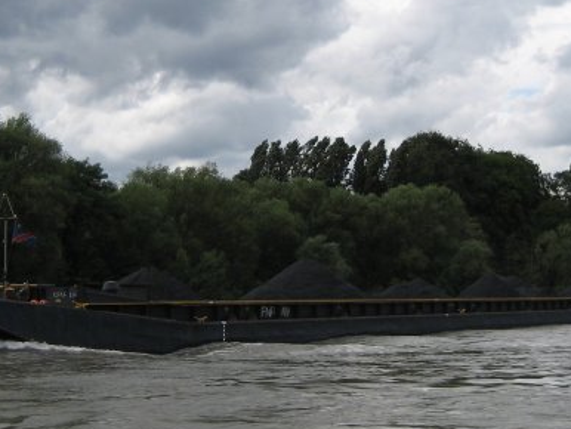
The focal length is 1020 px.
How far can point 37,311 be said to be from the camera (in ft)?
102

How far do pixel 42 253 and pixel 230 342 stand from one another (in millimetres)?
18481

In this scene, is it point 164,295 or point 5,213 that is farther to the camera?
point 5,213

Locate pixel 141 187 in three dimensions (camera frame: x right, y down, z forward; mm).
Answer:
(-9570, -1802, 67343)

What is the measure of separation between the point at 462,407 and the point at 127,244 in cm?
4868

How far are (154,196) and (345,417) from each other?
52.4 meters

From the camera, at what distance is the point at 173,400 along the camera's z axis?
1742 centimetres

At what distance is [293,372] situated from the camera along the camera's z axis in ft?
79.6

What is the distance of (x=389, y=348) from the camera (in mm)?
35986

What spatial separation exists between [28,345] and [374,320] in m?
22.4

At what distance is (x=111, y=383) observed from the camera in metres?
20.7

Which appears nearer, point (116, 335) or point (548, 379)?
point (548, 379)

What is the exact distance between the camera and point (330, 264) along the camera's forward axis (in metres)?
74.0

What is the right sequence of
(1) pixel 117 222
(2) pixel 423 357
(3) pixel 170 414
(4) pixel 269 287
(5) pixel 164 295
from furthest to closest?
1. (1) pixel 117 222
2. (4) pixel 269 287
3. (5) pixel 164 295
4. (2) pixel 423 357
5. (3) pixel 170 414

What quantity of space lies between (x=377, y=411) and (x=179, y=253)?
1983 inches

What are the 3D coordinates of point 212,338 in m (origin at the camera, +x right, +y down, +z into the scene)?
(-2.75, 4.64, 38.08)

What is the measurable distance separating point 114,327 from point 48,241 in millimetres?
21988

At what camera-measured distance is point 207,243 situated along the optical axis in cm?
7097

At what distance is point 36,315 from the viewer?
3114cm

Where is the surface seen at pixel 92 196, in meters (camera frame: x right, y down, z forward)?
(-11.83, -1.12, 62.14)

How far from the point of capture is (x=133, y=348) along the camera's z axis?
33550 mm

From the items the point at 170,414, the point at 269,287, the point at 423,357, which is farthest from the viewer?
the point at 269,287

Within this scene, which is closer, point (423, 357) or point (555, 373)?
point (555, 373)
